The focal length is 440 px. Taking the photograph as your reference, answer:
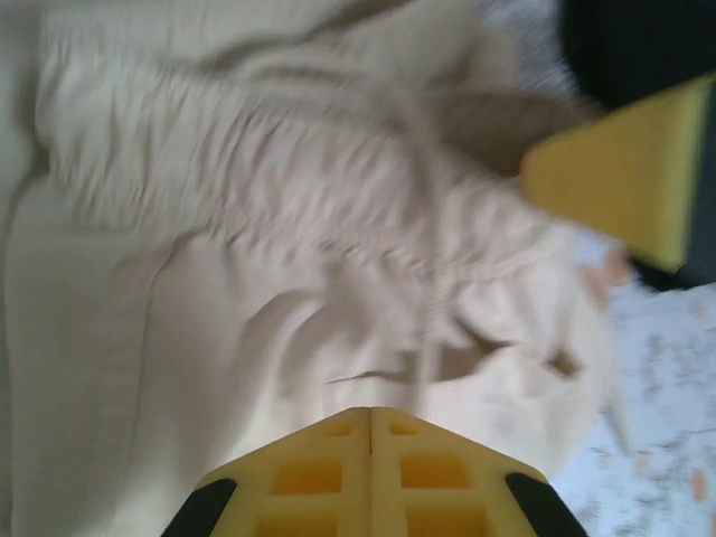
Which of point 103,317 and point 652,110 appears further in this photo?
point 103,317

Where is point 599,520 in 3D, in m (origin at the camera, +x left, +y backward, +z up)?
(-0.138, -0.250, -0.146)

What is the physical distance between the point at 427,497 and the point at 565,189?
7.7 centimetres

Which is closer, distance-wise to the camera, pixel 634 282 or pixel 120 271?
pixel 120 271

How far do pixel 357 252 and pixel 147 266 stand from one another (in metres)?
0.08

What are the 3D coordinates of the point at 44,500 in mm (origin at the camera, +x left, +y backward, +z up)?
(96, -130, -70)

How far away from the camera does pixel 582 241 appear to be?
29.0cm

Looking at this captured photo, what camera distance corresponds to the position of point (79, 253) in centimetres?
14.0

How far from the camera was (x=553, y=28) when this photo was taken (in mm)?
322

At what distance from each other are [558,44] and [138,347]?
0.34 m

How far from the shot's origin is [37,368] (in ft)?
0.44

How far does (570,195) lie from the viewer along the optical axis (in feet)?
0.33

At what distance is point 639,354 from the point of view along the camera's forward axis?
298 millimetres

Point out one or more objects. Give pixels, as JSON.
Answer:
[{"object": "pale cloth", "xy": [225, 314]}]

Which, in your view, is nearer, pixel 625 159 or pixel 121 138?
pixel 625 159

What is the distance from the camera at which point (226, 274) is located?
0.15 m

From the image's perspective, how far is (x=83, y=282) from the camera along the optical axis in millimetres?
140

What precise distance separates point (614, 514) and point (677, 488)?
70mm
